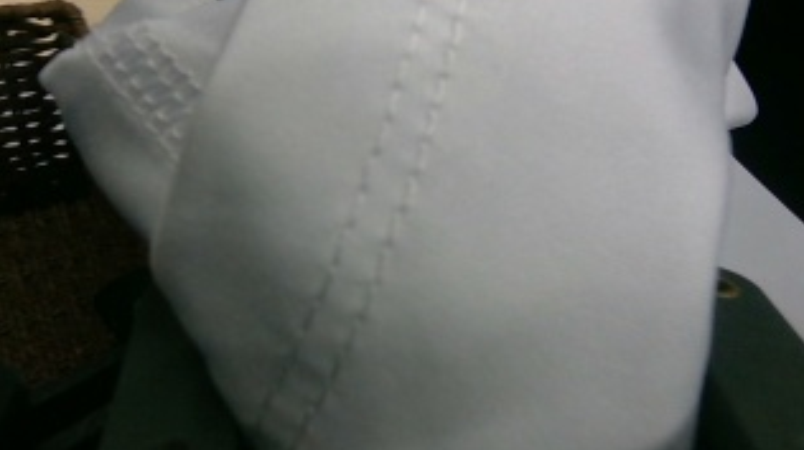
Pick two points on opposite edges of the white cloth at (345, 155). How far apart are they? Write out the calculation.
Actual size ≈ 8.6 cm
Edges: (82, 155), (728, 155)
Apparent size = 728 − 82 = 646 px
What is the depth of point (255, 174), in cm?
6.1
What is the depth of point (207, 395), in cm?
6.7
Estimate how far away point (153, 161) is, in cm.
7.5
